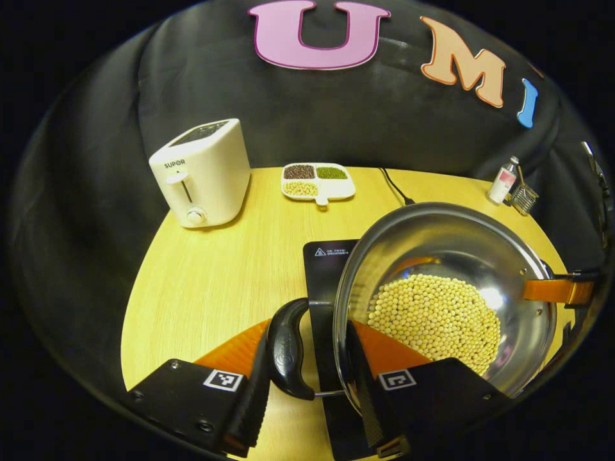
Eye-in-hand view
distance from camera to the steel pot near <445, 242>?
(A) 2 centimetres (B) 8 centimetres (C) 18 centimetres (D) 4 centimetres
C

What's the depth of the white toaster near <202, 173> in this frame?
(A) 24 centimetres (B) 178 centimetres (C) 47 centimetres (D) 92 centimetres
A

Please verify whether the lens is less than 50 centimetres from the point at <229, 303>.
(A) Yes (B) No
A

